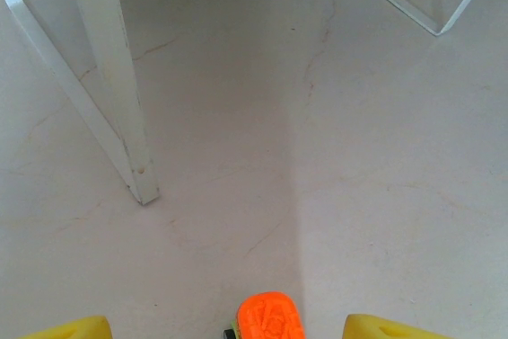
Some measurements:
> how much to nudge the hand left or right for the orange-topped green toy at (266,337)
1.6 centimeters to the right.
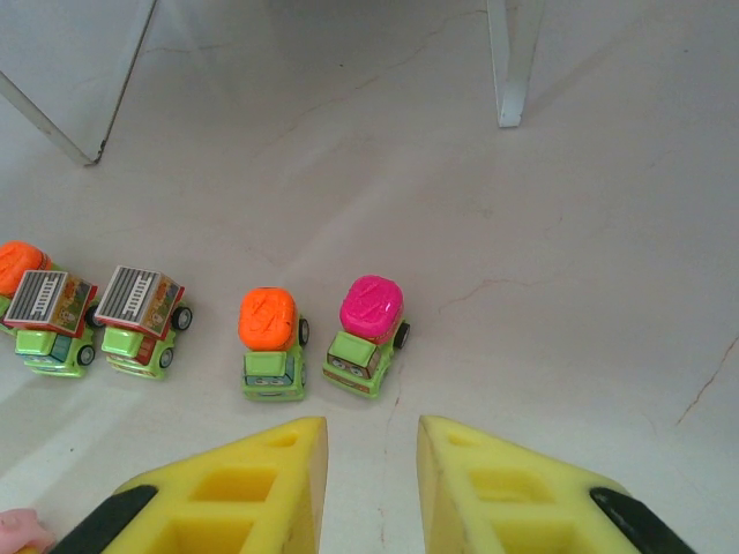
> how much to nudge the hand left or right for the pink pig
15.7 centimeters to the left.
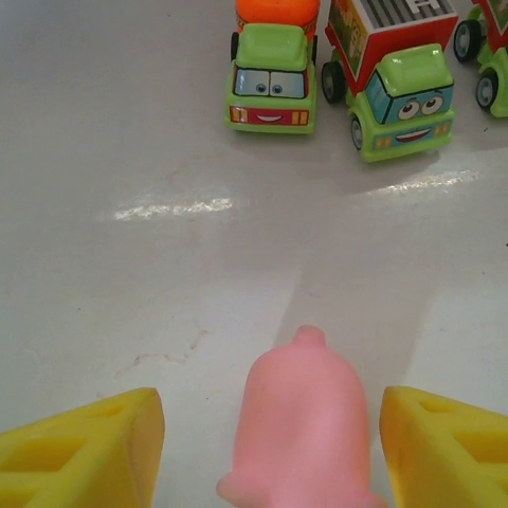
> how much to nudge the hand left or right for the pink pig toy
0.6 centimeters to the right.
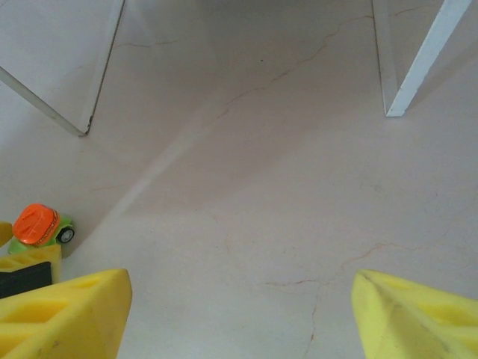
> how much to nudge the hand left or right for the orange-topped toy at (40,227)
15.0 centimeters to the left.
